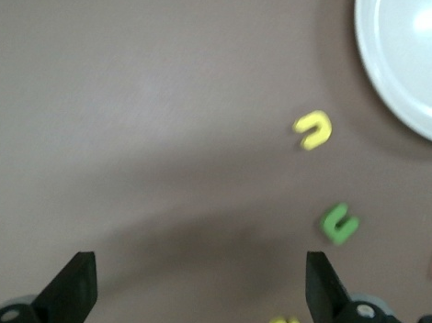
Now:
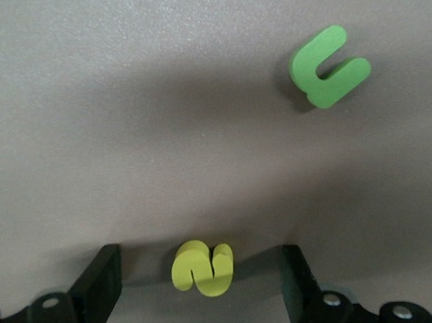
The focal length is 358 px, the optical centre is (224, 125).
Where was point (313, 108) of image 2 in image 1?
[334, 241]
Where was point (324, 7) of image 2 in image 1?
[335, 193]
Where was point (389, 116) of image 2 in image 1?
[369, 243]
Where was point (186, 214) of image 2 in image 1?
[273, 303]
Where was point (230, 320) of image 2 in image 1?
out of view
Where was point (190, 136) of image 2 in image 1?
[275, 260]
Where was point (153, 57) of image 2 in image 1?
[257, 221]
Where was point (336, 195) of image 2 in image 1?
[348, 286]
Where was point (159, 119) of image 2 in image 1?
[259, 253]
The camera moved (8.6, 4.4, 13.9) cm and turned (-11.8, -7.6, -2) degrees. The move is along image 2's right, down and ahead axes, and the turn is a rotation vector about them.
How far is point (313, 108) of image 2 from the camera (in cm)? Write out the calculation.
Same point in image 1: (334, 241)
Lens distortion: small
With the camera's turn undone = (334, 241) rotated by (11.8, 7.6, 2) degrees = (379, 172)
Shift in x = 379 − 313 = 66 px
Pixels from centre = 379 − 224 = 155 px
Depth = (focal length × move right − pixels from centre × move ahead) ÷ shift = (358 × 8.6 − 155 × 13.9) ÷ 66 = (3078.8 − 2154.5) ÷ 66 = 924.3 ÷ 66 = 14.0 cm
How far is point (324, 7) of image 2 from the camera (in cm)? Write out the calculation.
Same point in image 1: (335, 193)
Lens distortion: small
With the camera's turn undone = (335, 193) rotated by (11.8, 7.6, 2) degrees = (386, 125)
Shift in y = 125 − 7 = 118 px
Pixels from centre = 125 − 125 = 0 px
Depth = (focal length × move down − pixels from centre × move ahead) ÷ shift = (358 × 4.4 − 0 × 13.9) ÷ 118 = (1575.2 − 0) ÷ 118 = 1575.2 ÷ 118 = 13.3 cm
